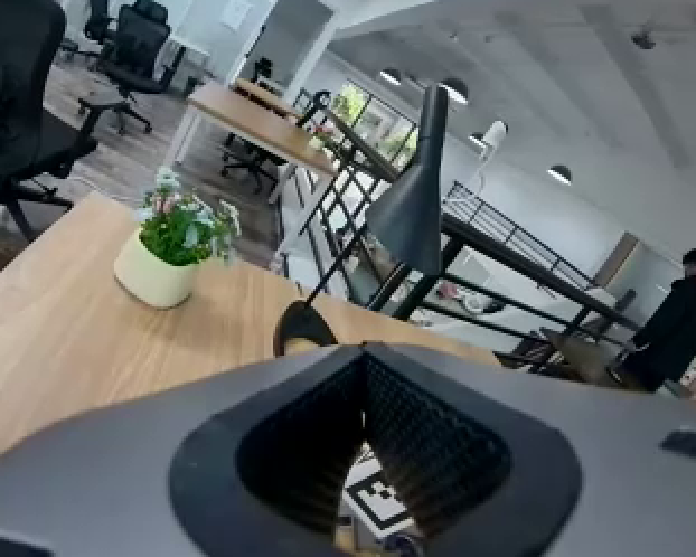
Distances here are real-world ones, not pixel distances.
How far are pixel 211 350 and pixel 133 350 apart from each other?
0.386 feet

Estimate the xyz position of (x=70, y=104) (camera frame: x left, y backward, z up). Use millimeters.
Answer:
(2348, -2084, 1271)

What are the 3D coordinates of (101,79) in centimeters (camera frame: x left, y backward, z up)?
(275.0, -276.1, 197.1)

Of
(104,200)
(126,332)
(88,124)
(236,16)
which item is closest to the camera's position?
(126,332)

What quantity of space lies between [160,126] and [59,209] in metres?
1.866

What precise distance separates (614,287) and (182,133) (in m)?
7.258

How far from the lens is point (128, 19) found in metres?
2.047

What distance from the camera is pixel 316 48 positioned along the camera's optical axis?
4.266m

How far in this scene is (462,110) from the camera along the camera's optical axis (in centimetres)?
608.1

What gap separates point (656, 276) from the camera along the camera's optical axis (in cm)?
498.8

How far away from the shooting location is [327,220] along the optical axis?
229.7 cm

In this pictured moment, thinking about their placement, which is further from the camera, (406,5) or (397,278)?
(406,5)

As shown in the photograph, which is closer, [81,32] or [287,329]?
[287,329]

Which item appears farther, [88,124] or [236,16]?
[236,16]

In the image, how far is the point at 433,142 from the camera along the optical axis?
1.614 feet

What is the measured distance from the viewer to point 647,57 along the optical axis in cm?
214.9

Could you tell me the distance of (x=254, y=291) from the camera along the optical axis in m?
0.683

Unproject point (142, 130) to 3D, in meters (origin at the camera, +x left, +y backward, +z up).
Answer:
(1.870, -2.545, 1.210)

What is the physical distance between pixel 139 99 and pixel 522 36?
4800mm

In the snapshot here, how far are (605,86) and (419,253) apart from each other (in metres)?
4.596

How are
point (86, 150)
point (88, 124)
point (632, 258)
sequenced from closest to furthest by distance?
point (88, 124) < point (86, 150) < point (632, 258)

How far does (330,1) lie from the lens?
3.835 m

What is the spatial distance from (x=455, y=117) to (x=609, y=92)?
3.423 meters
